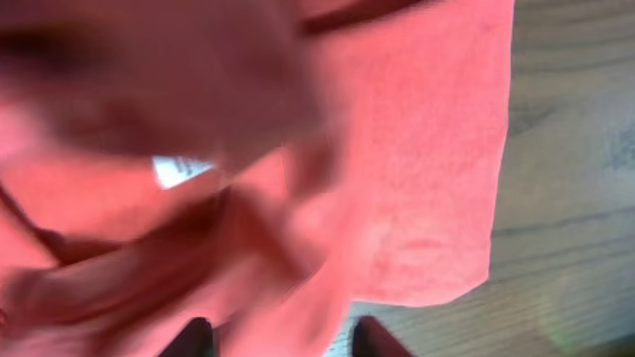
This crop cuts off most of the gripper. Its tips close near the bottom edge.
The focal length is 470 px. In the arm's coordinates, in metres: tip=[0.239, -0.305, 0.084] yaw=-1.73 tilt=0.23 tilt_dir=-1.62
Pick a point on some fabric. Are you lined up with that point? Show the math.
Fabric: pixel (296, 63)
Going straight down, the gripper lands at: (241, 211)
Error right in the picture ≈ 0.017 m
Error up in the picture ≈ 0.044 m
Picture right, in the arm's axes = (cos(yaw), sin(yaw)) = (cos(-1.73), sin(-1.73)) = (-0.159, -0.987)
Picture up, in the arm's axes = (-sin(yaw), cos(yaw)) = (0.987, -0.159)
Move = error right · picture right + error up · picture up = 0.017 · (-0.159, -0.987) + 0.044 · (0.987, -0.159) = (0.041, -0.024) m
New position = tip + move = (0.239, -0.305) + (0.041, -0.024) = (0.280, -0.329) m
Distance to move = √(0.041² + (-0.024)²) = 0.048 m
Lined up (within 0.02 m)? 0.048 ≥ 0.02, so no
